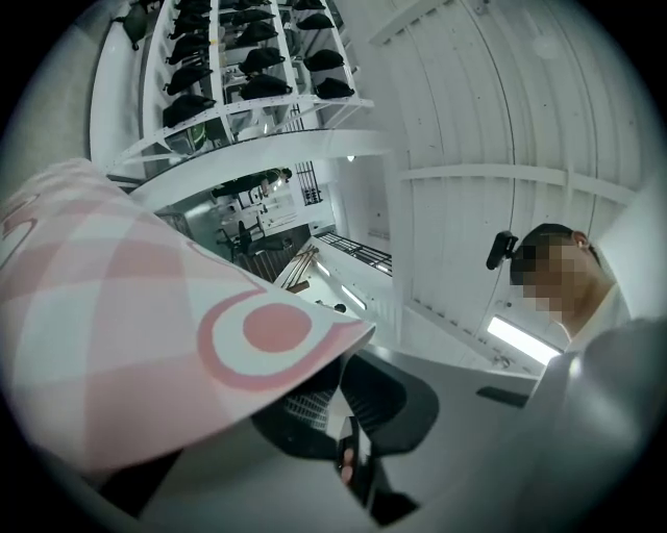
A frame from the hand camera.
Between the spot at (368, 314) and the spot at (469, 168), what's closest to the camera?
the spot at (469, 168)
Which is nearer to us in this shot, the spot at (414, 344) or the spot at (316, 146)?
the spot at (316, 146)
What distance separates the spot at (303, 199) from the camera?
5.24 meters
In this picture, how far from the camera is the spot at (406, 271)?
2.05 meters
Report the depth value at the spot at (434, 293).
2.00 meters
how far away is the spot at (316, 146) from the spot at (434, 293)
2.26 meters
Not the pixel distance, the real one: how far is the spot at (469, 168) from the spot at (406, 271)?
1.43 meters
